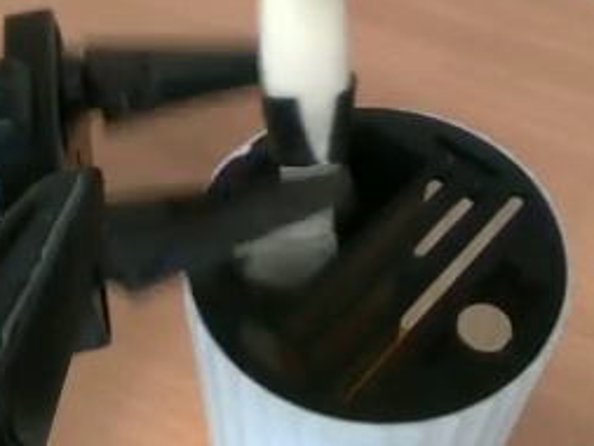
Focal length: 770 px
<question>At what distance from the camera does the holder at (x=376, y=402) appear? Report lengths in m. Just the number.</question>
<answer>0.265</answer>
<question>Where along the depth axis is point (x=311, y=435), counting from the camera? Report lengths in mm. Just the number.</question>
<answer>274</answer>
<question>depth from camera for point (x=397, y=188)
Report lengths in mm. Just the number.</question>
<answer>321</answer>
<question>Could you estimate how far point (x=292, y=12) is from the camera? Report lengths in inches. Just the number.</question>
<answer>8.9</answer>
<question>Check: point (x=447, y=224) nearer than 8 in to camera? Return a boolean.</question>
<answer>False</answer>
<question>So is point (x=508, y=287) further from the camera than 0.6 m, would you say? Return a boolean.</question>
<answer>False</answer>
